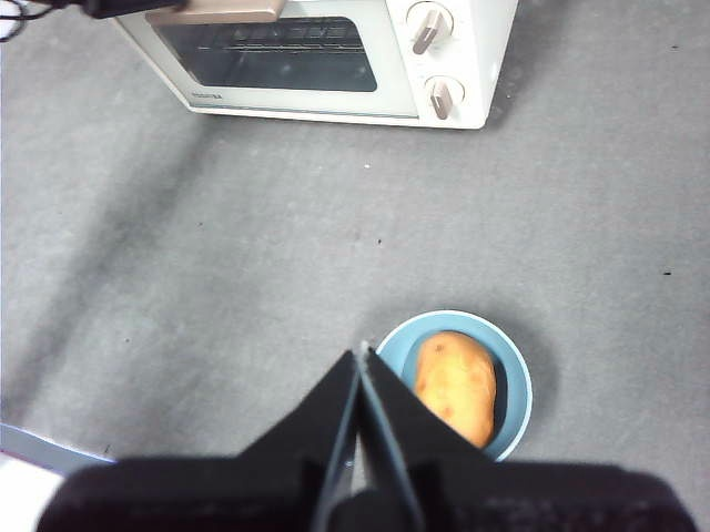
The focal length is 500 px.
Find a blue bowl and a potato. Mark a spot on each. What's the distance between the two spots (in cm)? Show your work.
Blue bowl: pixel (397, 349), depth ≈ 41.4 cm
Potato: pixel (455, 382), depth ≈ 36.4 cm
Difference in the image plane ≈ 4.1 cm
Depth difference = 41.4 − 36.4 = 5.0 cm
Distance = √(difference in the image plane² + depth difference²) = √(4.1² + 5.0²) = 6.5 cm
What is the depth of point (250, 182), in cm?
57.8
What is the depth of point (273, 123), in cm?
60.6
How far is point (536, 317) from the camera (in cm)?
42.6
